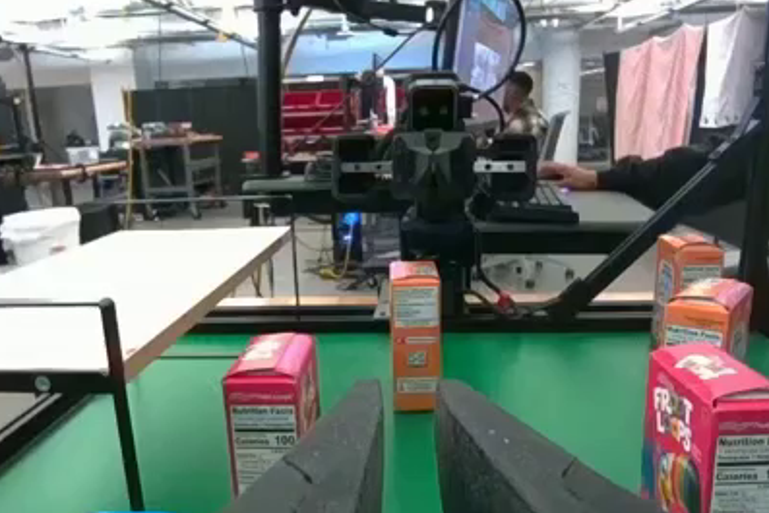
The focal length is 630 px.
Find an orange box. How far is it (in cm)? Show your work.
Location: (413, 273)
Opposite edges: (392, 336), (440, 336)
Span in the image = 440 - 392 = 48 px
True span ≈ 4.1 cm
Depth = focal length * true span / span in the image = 630 * 4.1 / 48 = 53.8 cm
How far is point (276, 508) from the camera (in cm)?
6.3
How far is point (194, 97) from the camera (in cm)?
487.8
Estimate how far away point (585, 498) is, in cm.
6.5
